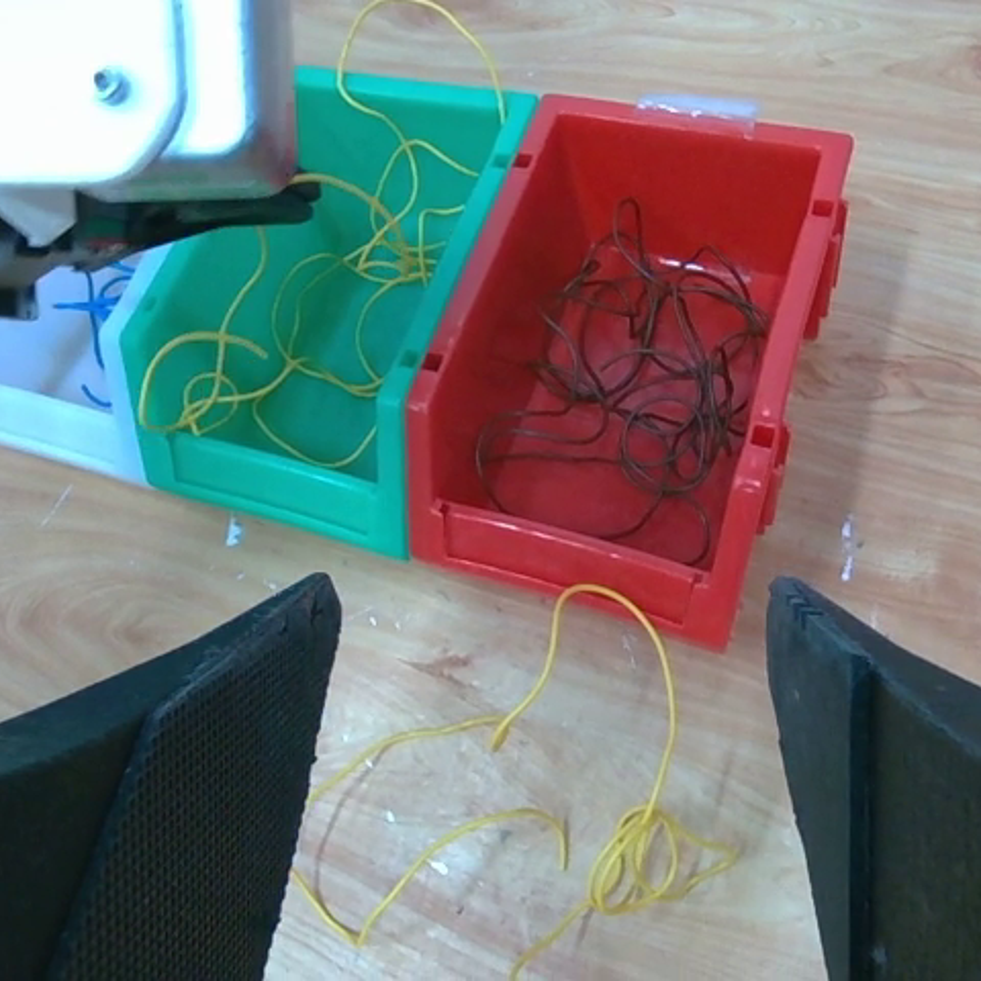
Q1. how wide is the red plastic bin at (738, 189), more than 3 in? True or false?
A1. True.

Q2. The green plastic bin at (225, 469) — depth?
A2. 13.4 in.

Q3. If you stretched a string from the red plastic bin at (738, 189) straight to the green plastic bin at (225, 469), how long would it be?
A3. 8.9 in.

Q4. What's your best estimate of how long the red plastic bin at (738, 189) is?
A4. 7.0 in.

